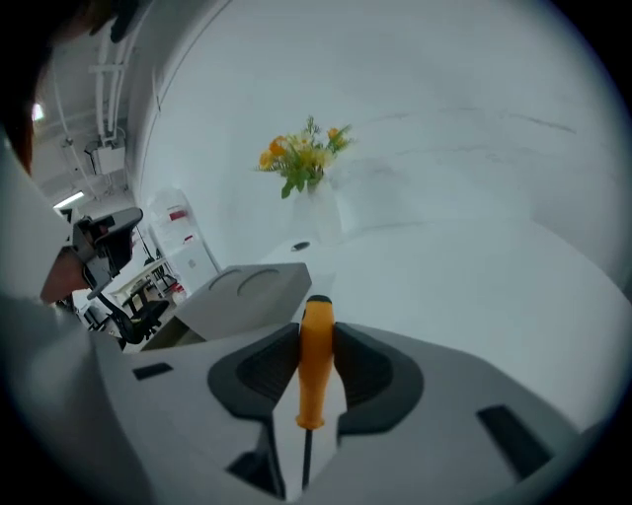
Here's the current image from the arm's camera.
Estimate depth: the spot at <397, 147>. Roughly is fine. About 32 cm.
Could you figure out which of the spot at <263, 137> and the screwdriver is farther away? The spot at <263, 137>.
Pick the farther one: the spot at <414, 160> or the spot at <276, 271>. The spot at <414, 160>.
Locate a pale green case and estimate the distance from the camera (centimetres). Not in view.
